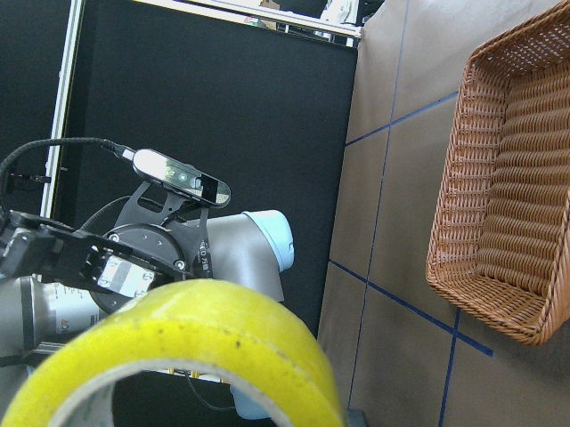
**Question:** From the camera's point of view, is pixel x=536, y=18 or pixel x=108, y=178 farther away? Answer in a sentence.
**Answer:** It would be pixel x=108, y=178.

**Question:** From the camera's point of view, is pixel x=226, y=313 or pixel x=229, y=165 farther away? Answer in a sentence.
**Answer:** It would be pixel x=229, y=165.

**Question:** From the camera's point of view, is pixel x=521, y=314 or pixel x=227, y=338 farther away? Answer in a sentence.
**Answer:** It would be pixel x=521, y=314.

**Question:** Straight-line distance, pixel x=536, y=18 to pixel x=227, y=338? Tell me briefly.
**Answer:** Around 51.4 centimetres.

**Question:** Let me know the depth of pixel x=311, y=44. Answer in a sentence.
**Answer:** The camera is 141.8 centimetres from pixel x=311, y=44.

